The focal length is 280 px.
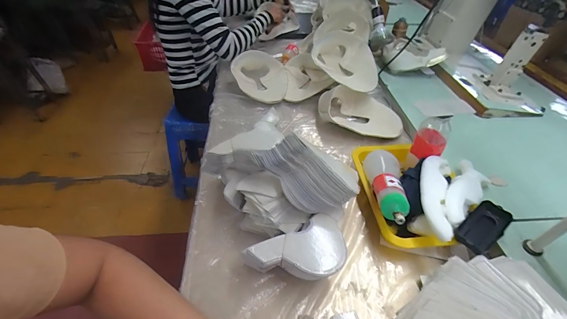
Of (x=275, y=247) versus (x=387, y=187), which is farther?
(x=387, y=187)

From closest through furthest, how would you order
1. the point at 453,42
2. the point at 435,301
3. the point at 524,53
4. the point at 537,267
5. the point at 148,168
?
the point at 435,301 → the point at 537,267 → the point at 524,53 → the point at 453,42 → the point at 148,168

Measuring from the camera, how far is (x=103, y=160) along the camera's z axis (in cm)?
172.1

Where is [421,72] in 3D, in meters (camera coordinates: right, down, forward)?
(0.450, -0.283, 0.910)

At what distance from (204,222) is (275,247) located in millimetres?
186

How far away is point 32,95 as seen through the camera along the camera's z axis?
1974 mm

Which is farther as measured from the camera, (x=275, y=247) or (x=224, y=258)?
(x=224, y=258)

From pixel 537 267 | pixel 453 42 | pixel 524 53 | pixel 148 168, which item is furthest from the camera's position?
pixel 148 168

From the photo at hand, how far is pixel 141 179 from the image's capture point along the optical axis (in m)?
1.552

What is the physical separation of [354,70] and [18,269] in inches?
33.43

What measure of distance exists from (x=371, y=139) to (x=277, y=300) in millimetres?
453

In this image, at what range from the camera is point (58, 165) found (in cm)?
161.0

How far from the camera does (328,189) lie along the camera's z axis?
1.437 feet

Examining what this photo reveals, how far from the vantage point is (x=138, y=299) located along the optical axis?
331 millimetres

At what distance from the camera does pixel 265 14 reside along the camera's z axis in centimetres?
104.9

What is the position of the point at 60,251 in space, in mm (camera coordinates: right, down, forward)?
(-208, 86, 262)

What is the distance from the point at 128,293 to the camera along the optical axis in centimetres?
33.1

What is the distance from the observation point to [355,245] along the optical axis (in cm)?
50.3

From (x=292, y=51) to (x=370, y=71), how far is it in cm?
34.2

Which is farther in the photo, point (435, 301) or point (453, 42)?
point (453, 42)

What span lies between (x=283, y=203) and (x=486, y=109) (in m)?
0.649

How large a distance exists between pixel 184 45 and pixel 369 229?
88.7cm

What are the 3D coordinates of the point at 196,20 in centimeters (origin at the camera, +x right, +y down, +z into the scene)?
(-28.0, -44.9, 90.5)
